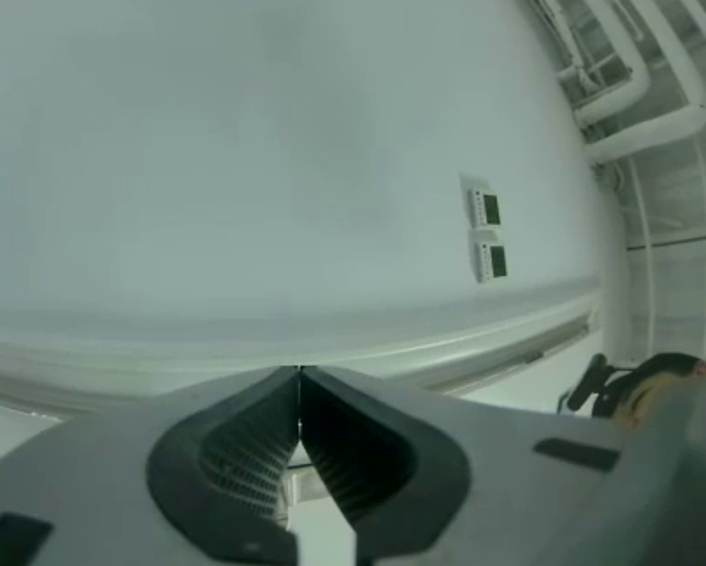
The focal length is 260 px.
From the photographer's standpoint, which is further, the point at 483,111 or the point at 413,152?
the point at 483,111

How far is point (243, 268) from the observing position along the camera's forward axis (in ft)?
1.250

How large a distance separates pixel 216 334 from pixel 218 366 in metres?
0.047

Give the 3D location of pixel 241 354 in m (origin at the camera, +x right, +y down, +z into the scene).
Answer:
(-0.160, 0.110, 0.371)

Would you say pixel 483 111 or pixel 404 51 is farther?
pixel 483 111

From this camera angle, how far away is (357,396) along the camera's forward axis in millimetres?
89

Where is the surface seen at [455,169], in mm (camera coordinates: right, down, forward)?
(236, -242, 553)

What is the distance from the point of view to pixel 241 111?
0.368 m

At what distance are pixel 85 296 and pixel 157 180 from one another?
0.719 feet

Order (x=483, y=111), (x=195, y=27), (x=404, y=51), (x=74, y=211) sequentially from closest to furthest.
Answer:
(x=74, y=211), (x=195, y=27), (x=404, y=51), (x=483, y=111)

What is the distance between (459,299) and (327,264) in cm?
28.9

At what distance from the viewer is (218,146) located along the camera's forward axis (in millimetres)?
356

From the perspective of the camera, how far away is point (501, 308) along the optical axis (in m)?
0.595

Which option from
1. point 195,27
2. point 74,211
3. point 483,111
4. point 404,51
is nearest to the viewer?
point 74,211

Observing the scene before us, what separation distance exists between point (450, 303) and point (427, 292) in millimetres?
61

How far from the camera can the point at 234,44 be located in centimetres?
35.2

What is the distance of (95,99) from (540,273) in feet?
3.532

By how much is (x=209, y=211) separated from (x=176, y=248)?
78mm

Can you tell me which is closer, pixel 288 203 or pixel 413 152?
pixel 288 203

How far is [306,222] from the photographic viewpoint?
0.419 m

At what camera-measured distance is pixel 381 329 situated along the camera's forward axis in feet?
1.541

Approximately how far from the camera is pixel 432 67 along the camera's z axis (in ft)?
1.785

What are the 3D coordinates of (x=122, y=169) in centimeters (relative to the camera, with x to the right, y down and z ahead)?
(-36.2, -17.0, 29.3)
